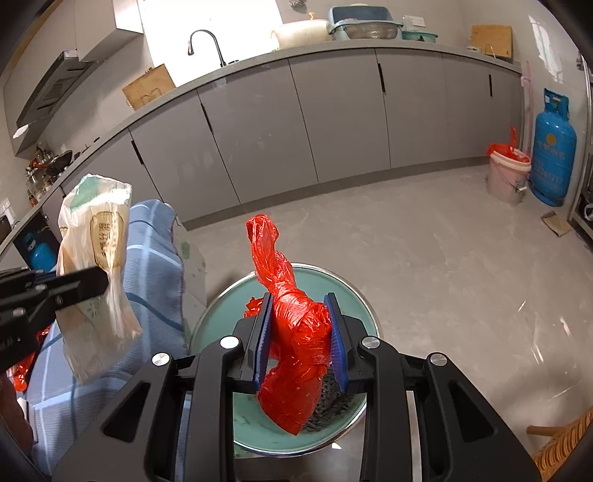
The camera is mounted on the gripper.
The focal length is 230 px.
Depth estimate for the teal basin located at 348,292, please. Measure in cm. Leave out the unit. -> 24
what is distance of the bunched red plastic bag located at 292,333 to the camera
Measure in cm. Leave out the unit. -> 10
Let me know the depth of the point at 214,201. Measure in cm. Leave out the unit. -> 116
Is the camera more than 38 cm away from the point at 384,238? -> Yep
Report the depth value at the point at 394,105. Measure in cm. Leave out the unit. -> 89
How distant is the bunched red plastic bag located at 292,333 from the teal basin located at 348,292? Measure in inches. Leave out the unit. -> 6
